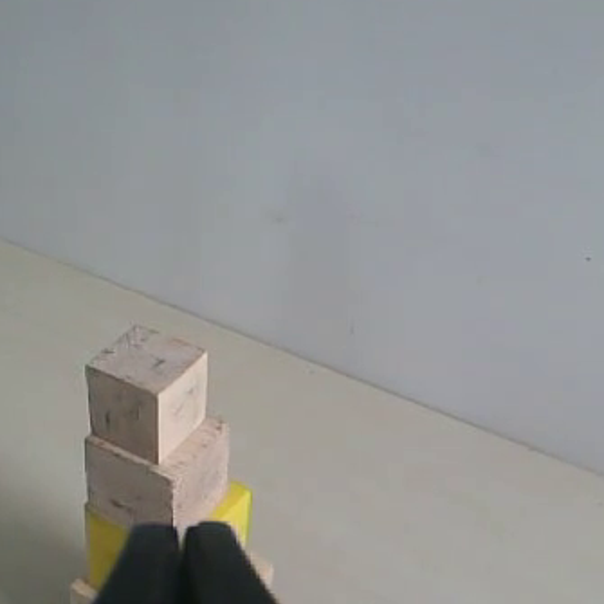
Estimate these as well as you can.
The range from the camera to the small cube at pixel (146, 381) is 40 centimeters.
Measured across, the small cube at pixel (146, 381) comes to 6 centimeters.
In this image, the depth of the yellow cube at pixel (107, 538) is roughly 44 centimeters.
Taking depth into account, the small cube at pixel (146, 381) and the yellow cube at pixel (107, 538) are 10 centimeters apart.
